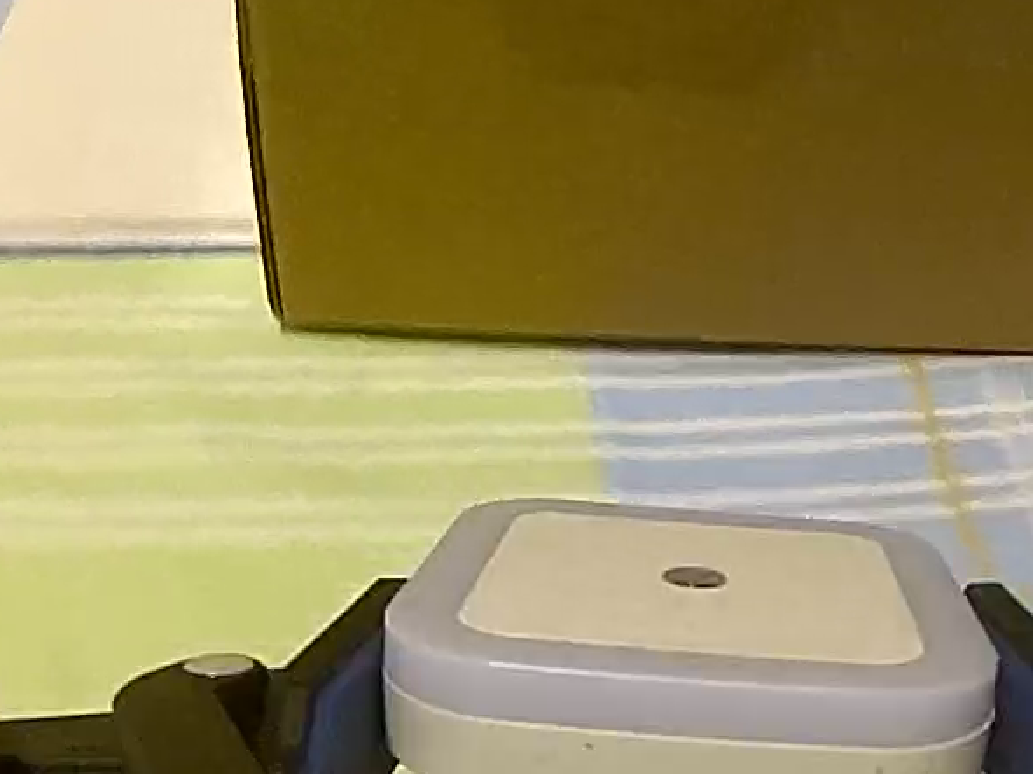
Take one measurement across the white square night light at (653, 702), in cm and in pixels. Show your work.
Actual size: about 5.6 cm
Edges: (383, 681), (990, 730)
Apparent size = sqrt((990 - 383)^2 + (730 - 681)^2) = 609 px
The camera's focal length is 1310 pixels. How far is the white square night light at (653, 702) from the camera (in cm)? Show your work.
Depth = focal length * actual size / apparent size = 1310 * 5.6 / 609 = 12.0 cm
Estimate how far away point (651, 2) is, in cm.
20.0
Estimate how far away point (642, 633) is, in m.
0.118
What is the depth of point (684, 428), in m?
0.255
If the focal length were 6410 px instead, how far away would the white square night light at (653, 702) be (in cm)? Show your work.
Depth = focal length * actual size / apparent size = 6410 * 5.6 / 609 = 58.9 cm
